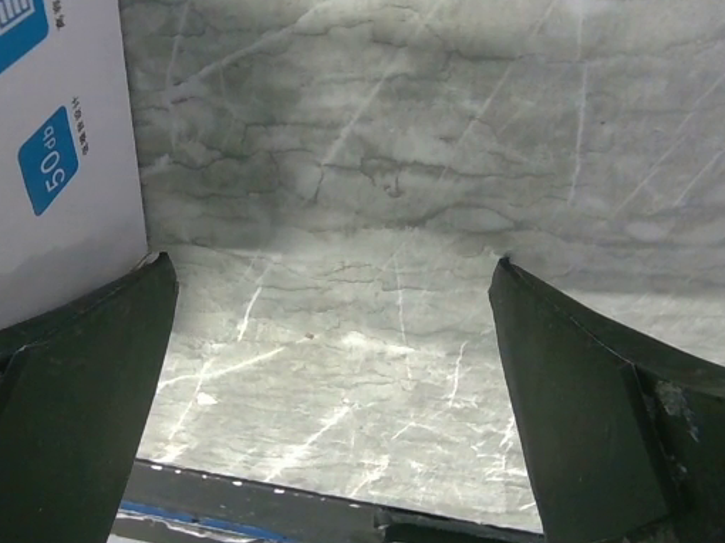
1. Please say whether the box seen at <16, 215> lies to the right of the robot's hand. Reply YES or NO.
NO
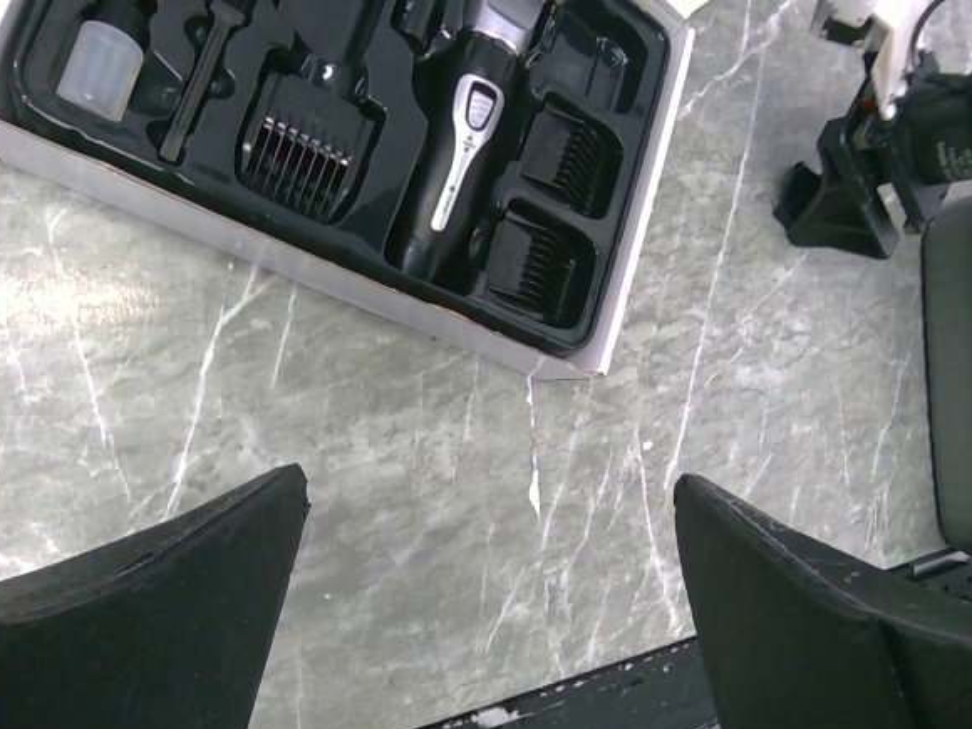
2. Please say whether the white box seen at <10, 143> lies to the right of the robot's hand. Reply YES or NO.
NO
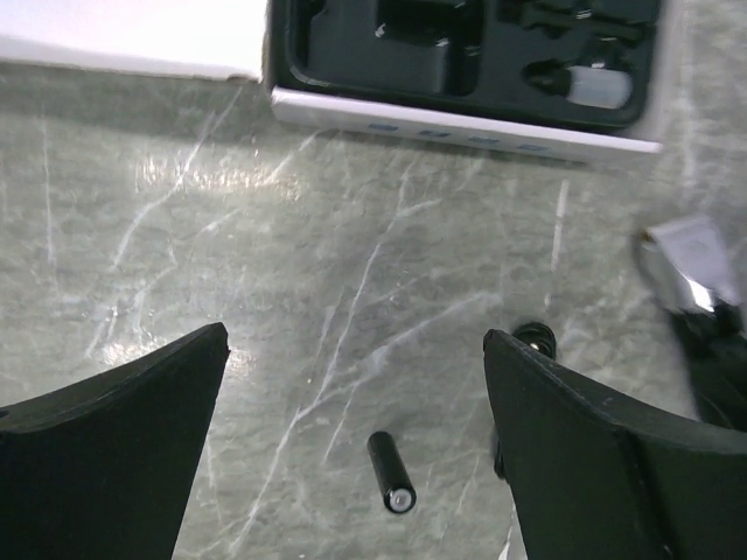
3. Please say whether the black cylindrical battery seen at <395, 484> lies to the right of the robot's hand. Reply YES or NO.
YES
